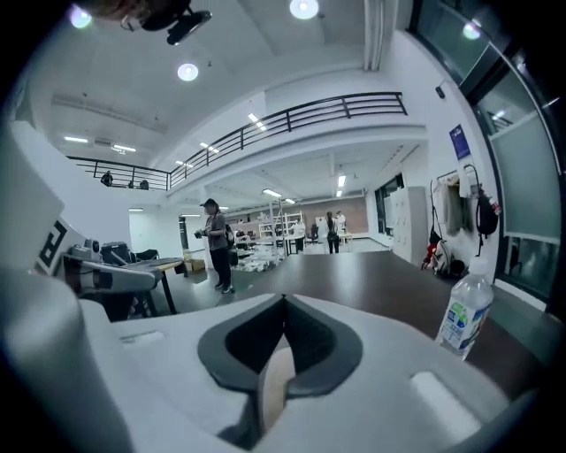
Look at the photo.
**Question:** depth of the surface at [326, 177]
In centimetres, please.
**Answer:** 438.8

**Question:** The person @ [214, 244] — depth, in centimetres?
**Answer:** 214.2

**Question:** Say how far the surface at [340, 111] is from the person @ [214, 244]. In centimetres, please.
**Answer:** 367.8

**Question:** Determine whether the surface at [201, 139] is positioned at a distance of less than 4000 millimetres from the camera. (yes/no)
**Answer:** No

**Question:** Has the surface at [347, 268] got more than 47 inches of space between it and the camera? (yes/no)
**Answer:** No

